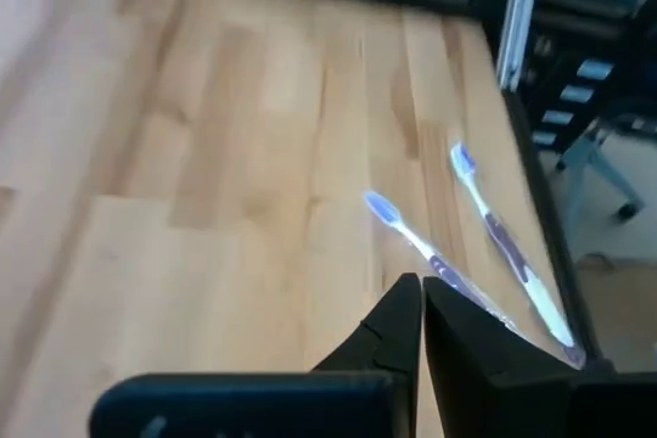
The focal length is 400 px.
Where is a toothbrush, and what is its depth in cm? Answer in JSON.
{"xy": [464, 164], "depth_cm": 32.7}
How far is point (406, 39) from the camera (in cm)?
41.4
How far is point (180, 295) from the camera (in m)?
0.231
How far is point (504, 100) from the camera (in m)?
0.402
